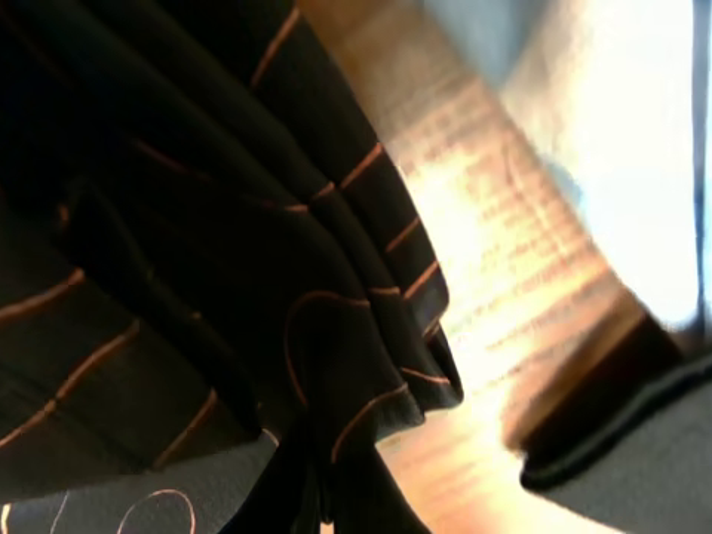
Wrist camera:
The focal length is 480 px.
Looking through the camera, point (689, 227) is about 2.6 inches away.
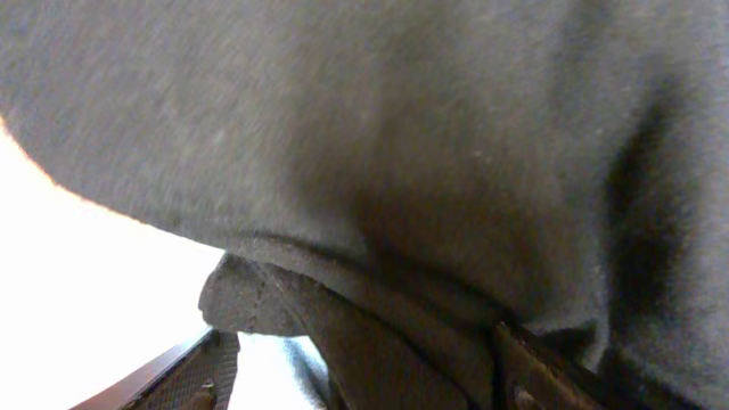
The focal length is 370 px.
Looking through the camera, point (501, 378) is about 3.5 inches away.
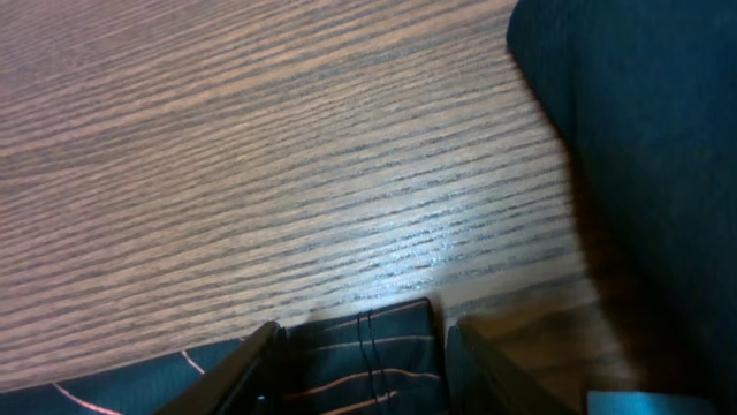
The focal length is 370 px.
Looking through the camera, point (661, 140) is about 3.1 inches away.
